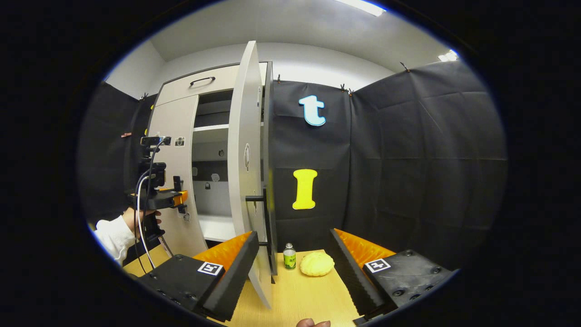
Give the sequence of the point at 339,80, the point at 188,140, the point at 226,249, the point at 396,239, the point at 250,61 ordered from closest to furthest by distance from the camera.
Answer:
the point at 226,249, the point at 250,61, the point at 188,140, the point at 396,239, the point at 339,80

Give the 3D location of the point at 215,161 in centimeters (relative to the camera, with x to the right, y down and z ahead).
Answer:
(-40.4, -3.7, 69.6)

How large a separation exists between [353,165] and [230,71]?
3.268ft

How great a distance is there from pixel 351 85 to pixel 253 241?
1400 mm

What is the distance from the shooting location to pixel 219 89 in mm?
391

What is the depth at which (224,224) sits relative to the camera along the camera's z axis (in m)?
0.553

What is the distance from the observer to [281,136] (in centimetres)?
90.8

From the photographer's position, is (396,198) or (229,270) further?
(396,198)

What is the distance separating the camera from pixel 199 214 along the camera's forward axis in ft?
2.124

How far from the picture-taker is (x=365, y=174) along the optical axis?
898mm

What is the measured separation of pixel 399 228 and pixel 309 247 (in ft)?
2.284

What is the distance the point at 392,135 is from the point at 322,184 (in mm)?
603

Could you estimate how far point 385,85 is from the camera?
0.658 meters

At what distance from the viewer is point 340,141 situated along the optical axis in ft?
3.302

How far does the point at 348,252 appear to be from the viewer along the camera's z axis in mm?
90

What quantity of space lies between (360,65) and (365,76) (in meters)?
0.214

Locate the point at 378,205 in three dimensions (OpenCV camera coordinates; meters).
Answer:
(0.552, 0.273, 0.776)

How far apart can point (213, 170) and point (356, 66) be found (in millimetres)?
1656

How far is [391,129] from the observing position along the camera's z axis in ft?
2.257

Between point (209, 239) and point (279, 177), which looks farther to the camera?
point (279, 177)

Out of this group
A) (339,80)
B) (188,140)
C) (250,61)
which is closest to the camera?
(250,61)

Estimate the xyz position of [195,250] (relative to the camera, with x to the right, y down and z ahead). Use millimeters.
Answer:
(-350, 342, 358)
